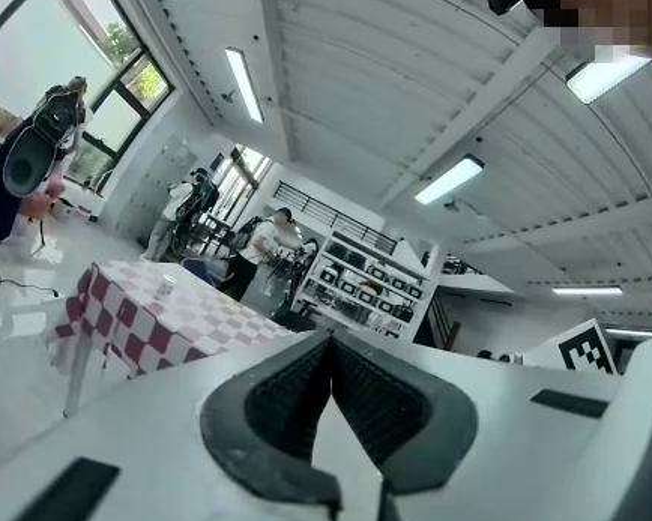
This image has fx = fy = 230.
What's the range from the camera to pixel 329,144 (m)?

3.25

Report the depth value at pixel 436,155. [m]

2.07

Which of pixel 194,84 and pixel 513,141 is the camera farther from?

pixel 194,84

